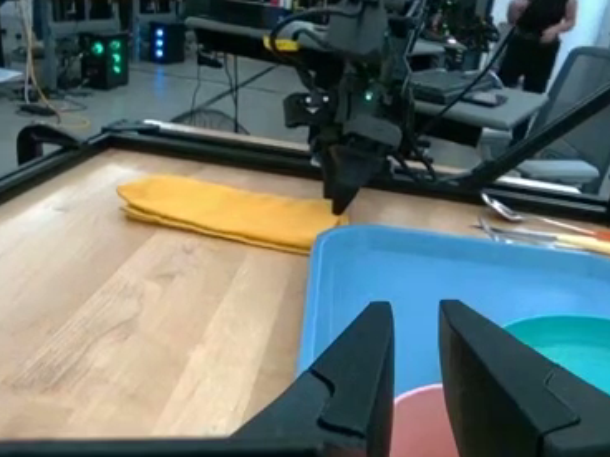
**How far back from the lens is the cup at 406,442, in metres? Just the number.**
0.196

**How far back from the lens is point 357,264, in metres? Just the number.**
0.522

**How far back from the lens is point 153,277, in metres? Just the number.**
0.464

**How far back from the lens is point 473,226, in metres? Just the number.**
0.660

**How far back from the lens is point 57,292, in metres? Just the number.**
0.427

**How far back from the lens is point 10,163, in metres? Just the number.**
3.097

